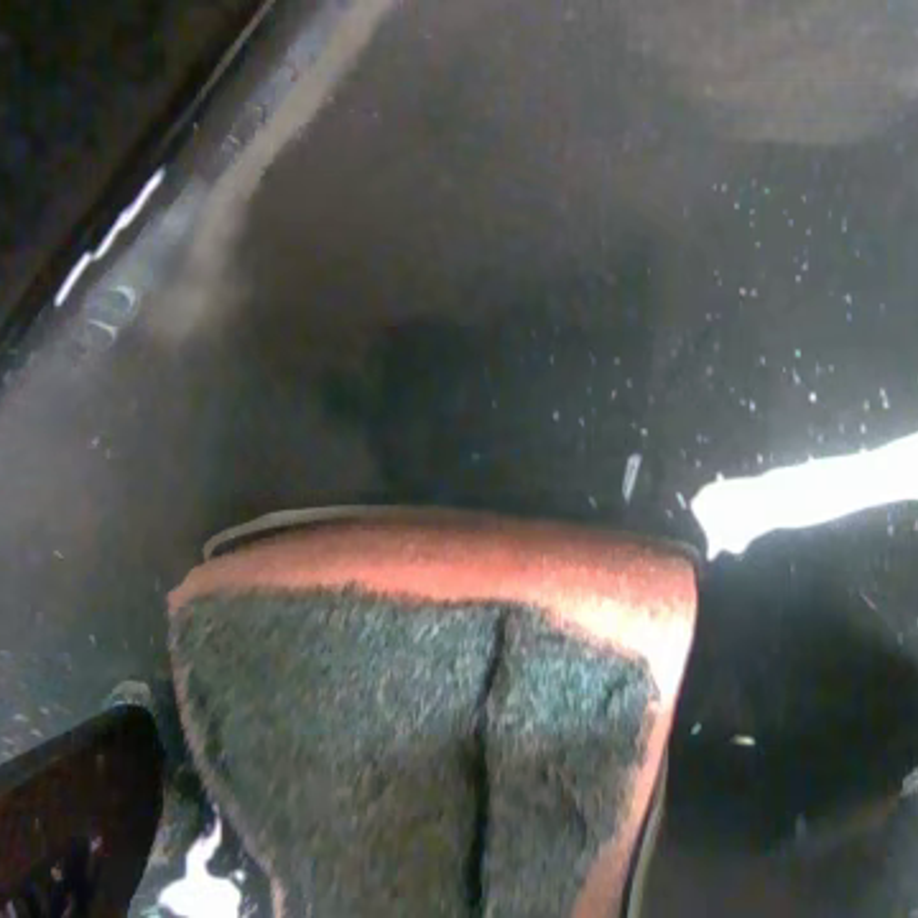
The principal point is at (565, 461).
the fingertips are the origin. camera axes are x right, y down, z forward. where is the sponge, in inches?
(-0.5, -0.4, -0.6)
